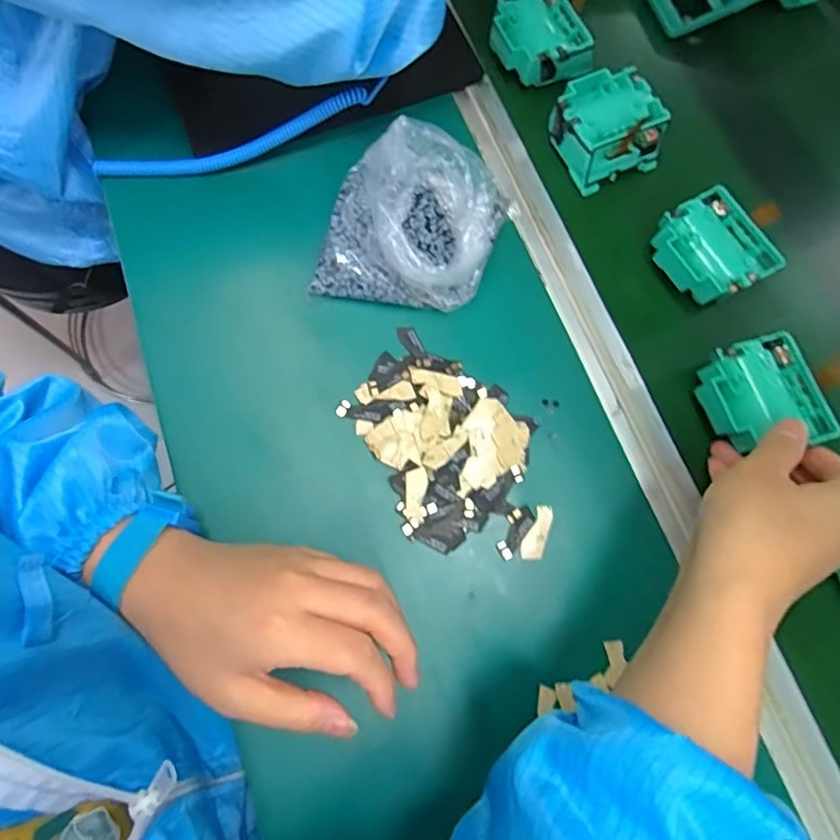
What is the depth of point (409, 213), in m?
0.387
